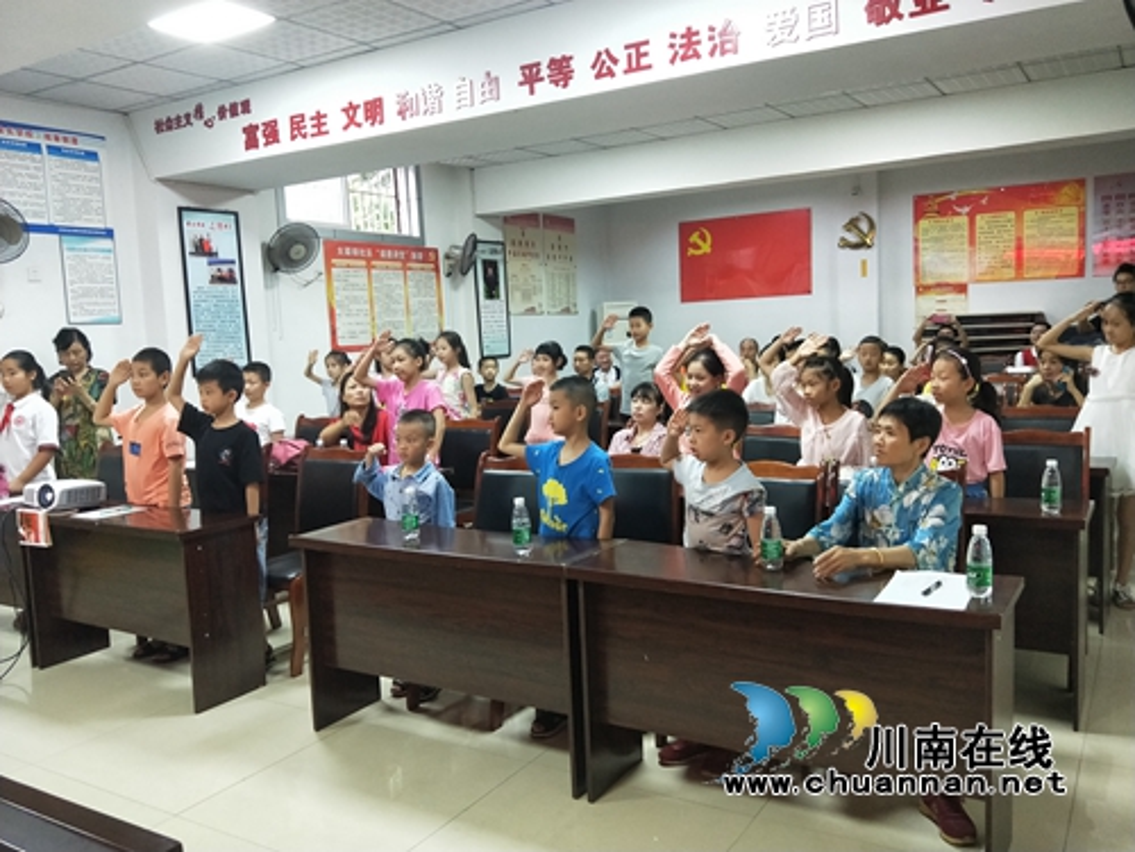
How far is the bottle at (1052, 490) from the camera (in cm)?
296.0
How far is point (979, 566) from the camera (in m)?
2.023
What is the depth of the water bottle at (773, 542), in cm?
240.4
